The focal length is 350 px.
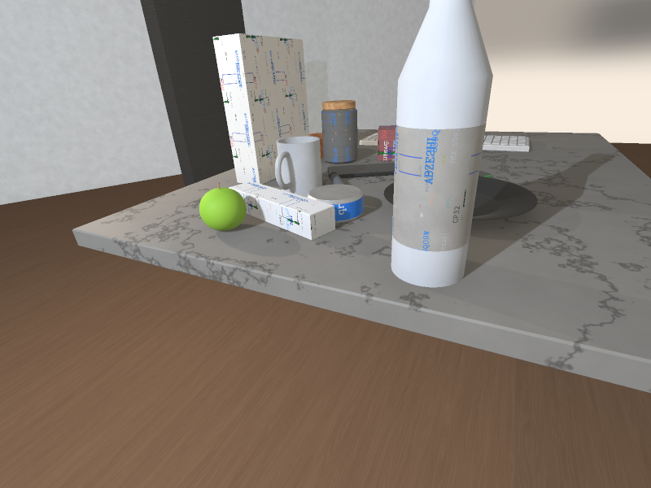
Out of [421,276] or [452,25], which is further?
[421,276]

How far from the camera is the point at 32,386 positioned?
1.148 meters

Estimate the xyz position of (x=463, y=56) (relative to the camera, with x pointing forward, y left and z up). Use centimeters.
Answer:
(25.8, -10.3, 14.0)

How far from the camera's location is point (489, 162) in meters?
0.762

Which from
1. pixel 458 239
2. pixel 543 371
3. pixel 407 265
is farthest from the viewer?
pixel 543 371

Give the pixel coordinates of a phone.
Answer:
[363,170]

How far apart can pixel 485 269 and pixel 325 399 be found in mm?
827

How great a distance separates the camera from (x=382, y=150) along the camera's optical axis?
0.812 m

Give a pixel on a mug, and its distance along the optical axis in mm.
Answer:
(299, 164), 588 mm

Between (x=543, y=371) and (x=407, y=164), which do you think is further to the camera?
(x=543, y=371)

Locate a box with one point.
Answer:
(287, 210)

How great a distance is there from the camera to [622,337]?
0.879ft

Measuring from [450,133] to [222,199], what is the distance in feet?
0.993

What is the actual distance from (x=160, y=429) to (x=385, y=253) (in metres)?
0.940

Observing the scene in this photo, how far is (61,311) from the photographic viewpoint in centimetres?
152.9

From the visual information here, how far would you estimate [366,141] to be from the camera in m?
0.997

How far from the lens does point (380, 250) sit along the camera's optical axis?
418 mm

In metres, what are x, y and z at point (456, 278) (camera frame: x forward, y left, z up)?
(0.344, -0.130, -0.034)

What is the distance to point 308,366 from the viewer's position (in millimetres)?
1165

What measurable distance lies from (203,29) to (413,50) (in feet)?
5.730
